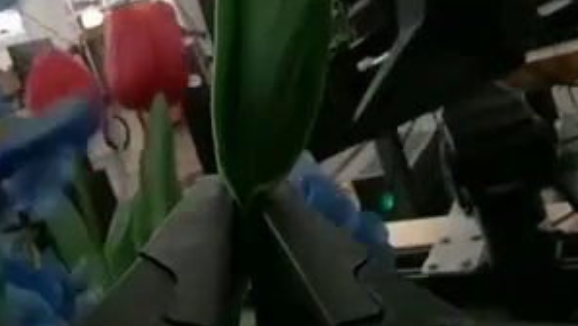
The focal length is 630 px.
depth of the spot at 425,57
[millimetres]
roughly 291 millimetres
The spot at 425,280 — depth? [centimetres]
roughly 65 centimetres
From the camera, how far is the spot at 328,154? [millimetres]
roughly 343 millimetres
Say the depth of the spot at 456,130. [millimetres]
roughly 564 millimetres
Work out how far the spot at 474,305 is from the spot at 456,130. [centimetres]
roughly 16 centimetres
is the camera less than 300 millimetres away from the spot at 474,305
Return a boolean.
false
